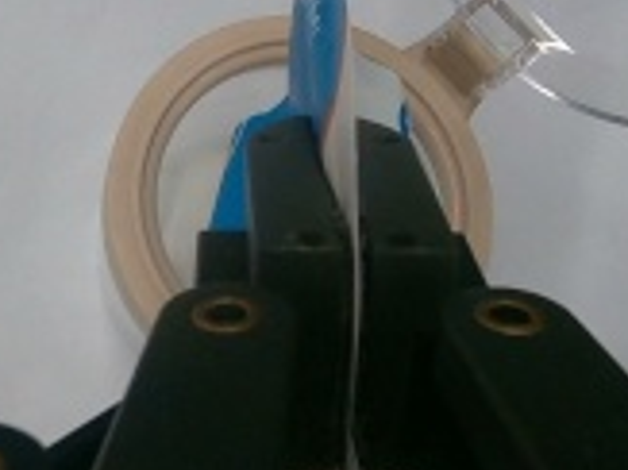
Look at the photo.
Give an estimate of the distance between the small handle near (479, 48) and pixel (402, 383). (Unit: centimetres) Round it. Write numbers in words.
Ten centimetres
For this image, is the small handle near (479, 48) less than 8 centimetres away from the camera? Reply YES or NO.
NO
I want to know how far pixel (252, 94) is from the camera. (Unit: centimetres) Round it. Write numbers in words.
Twenty-seven centimetres
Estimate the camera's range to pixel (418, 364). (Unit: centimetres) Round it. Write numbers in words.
Nine centimetres
